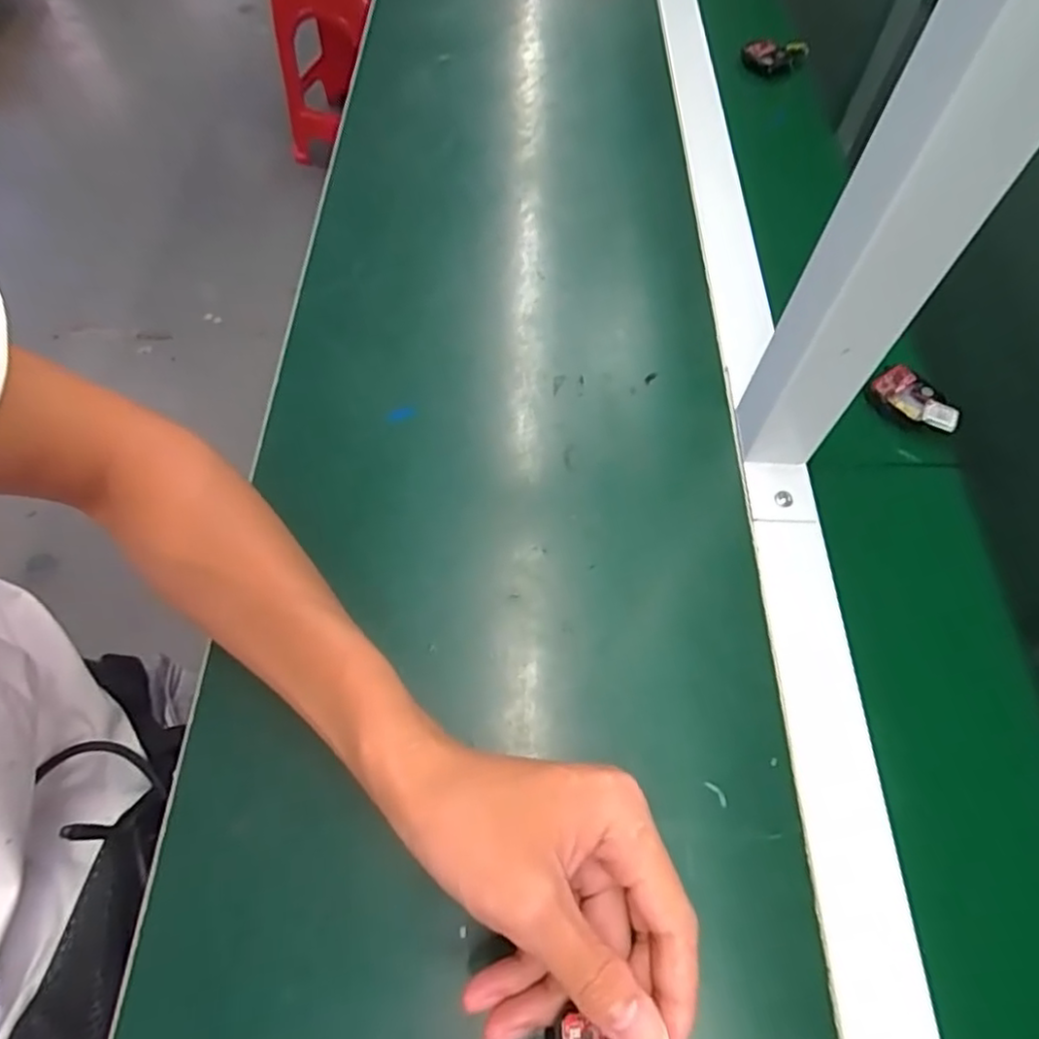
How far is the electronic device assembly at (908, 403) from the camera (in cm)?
41.6
